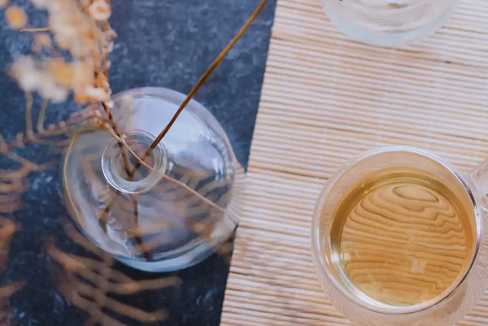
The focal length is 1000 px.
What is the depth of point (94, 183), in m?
0.557
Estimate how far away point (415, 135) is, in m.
0.641
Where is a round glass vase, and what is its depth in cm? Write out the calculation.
Pixel: (156, 189)
Edge pixels: (96, 131), (219, 245)
Size in pixels = √((219 − 96)² + (245 − 131)²) = 168 px
True size ≈ 9.7 cm
Distance from the camera = focal length × true size ÷ size in pixels = 1000 × 9.7 ÷ 168 = 57.7 cm
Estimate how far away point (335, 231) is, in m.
0.596
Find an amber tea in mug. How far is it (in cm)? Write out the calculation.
Pixel: (401, 237)
Edge pixels: (329, 232), (474, 241)
Size in pixels = √((474 − 329)² + (241 − 232)²) = 145 px
True size ≈ 8.7 cm
Distance from the camera = focal length × true size ÷ size in pixels = 1000 × 8.7 ÷ 145 = 60.0 cm
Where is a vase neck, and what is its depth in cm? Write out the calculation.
Pixel: (142, 172)
Edge pixels: (102, 170), (167, 155)
Size in pixels = √((167 − 102)² + (170 − 155)²) = 67 px
True size ≈ 3.7 cm
Distance from the camera = focal length × true size ÷ size in pixels = 1000 × 3.7 ÷ 67 = 55.2 cm
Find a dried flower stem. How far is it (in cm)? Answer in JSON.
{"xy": [218, 59], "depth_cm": 50.1}
